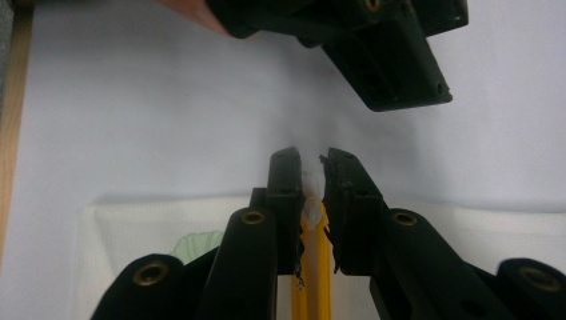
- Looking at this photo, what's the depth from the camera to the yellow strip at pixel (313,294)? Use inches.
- The yellow strip at pixel (313,294) sits about 4.6 in away.
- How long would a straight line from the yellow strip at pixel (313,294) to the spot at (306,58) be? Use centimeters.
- ~10.5 cm
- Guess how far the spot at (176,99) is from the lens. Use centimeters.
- Approximately 12.9 cm.
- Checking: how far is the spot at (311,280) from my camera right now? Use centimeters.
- The depth is 11.7 cm.
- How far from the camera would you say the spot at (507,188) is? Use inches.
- Its depth is about 5.2 in.
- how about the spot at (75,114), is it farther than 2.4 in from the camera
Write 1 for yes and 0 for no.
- 1
